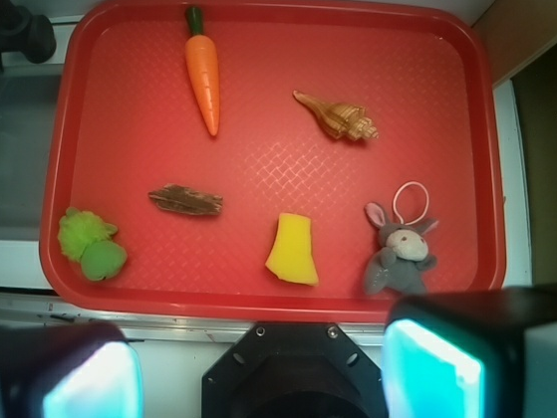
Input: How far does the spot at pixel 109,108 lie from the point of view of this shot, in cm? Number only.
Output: 30
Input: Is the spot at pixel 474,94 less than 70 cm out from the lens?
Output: yep
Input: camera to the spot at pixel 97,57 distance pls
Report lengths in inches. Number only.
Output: 12
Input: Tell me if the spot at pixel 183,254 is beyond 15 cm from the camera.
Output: yep
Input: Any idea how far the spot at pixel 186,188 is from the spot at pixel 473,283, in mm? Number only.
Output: 268
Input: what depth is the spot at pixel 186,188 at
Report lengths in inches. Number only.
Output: 11
